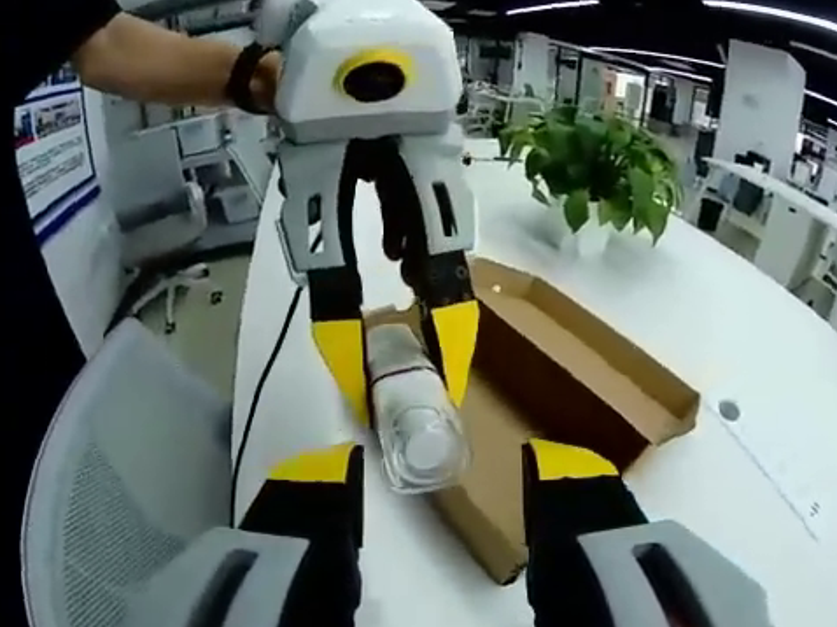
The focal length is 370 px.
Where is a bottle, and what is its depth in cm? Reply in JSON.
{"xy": [410, 414], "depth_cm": 11.9}
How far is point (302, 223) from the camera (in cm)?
14.8
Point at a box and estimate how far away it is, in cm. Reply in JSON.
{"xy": [580, 396], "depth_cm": 32.3}
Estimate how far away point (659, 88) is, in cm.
483.2
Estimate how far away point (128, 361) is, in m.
0.253
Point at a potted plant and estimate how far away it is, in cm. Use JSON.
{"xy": [597, 177], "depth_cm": 58.6}
